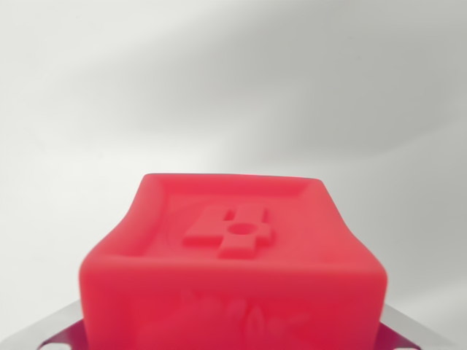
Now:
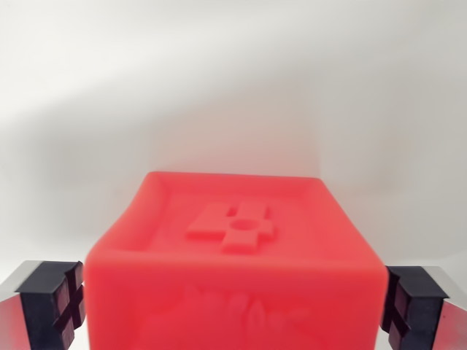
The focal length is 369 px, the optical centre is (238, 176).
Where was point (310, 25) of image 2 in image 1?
[192, 65]
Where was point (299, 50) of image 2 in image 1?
[188, 78]
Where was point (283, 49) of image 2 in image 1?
[180, 78]
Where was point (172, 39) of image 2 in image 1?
[124, 75]
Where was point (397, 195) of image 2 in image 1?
[249, 150]
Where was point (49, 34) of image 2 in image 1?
[63, 76]
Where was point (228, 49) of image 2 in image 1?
[152, 79]
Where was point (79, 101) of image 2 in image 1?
[80, 108]
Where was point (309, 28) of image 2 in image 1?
[191, 66]
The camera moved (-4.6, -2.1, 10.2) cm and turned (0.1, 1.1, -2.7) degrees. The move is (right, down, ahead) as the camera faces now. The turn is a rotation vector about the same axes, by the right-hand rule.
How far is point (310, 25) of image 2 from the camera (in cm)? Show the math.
Match in image 1: (192, 65)
Lens distortion: small
Without the rotation = (192, 65) rotated by (-0.1, -1.1, 2.7) degrees = (190, 63)
Shift in x = 190 - 310 = -120 px
Pixels from centre = 190 - 238 = -48 px
Depth = (focal length * move right - pixels from centre * move ahead) / shift = (369 * (-4.6) - (-48) * 10.2) / (-120) = (-1697.4 - (-489.6)) / (-120) = -1207.8 / (-120) = 10.1 cm
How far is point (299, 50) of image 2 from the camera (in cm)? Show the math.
Match in image 1: (188, 78)
Lens distortion: small
Without the rotation = (188, 78) rotated by (-0.1, -1.1, 2.7) degrees = (185, 76)
Shift in x = 185 - 299 = -114 px
Pixels from centre = 185 - 238 = -53 px
Depth = (focal length * move right - pixels from centre * move ahead) / shift = (369 * (-4.6) - (-53) * 10.2) / (-114) = (-1697.4 - (-540.6)) / (-114) = -1156.8 / (-114) = 10.1 cm
